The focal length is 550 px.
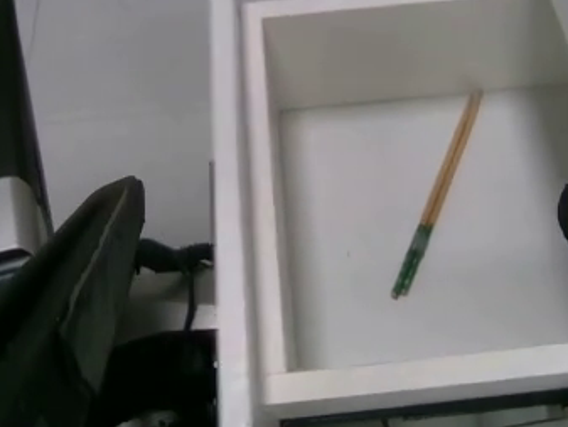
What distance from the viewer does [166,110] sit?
3.424 ft

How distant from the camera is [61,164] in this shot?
1031 millimetres

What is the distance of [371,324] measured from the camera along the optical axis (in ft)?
1.573

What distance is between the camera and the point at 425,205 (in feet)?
1.701

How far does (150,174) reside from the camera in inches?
39.29

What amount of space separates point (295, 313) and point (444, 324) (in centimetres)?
13.0

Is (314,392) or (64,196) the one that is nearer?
(314,392)

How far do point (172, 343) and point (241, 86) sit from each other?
1.245 feet

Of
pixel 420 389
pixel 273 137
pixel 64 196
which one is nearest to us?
pixel 420 389

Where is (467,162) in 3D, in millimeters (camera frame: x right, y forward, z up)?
(180, 531, 50)

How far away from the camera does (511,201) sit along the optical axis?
509 mm

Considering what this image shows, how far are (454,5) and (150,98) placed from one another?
2.356 ft

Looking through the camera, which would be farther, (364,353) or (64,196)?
(64,196)

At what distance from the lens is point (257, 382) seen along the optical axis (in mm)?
328

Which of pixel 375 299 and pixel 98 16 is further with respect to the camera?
pixel 98 16

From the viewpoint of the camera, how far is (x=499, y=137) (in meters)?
0.538

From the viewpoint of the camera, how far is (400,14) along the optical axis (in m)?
0.469

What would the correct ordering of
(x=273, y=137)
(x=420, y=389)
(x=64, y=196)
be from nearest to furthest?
(x=420, y=389) < (x=273, y=137) < (x=64, y=196)

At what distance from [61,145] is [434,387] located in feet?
2.970

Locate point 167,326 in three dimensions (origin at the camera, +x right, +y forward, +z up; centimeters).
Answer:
(-14.3, 69.7, -14.0)

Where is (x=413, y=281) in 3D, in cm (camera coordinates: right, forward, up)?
(11.7, 49.0, -6.0)

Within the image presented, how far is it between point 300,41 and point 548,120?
10.31 inches

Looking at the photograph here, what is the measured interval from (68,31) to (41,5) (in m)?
0.107
